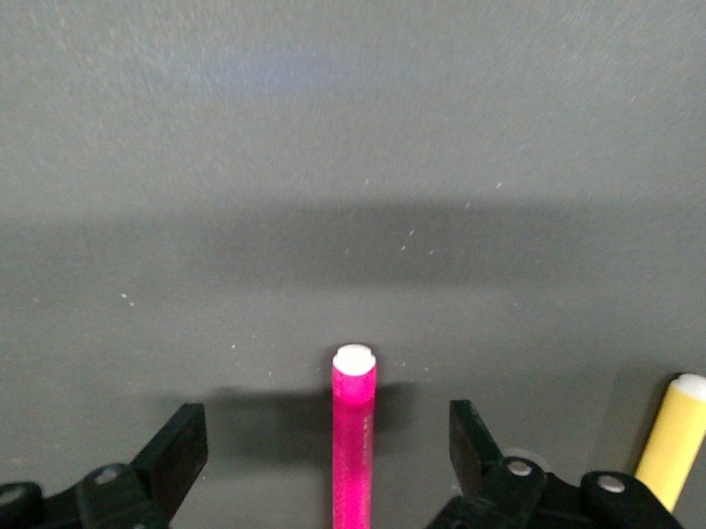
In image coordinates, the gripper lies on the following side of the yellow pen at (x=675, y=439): left.
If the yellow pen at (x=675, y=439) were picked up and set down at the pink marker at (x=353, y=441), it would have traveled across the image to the left.
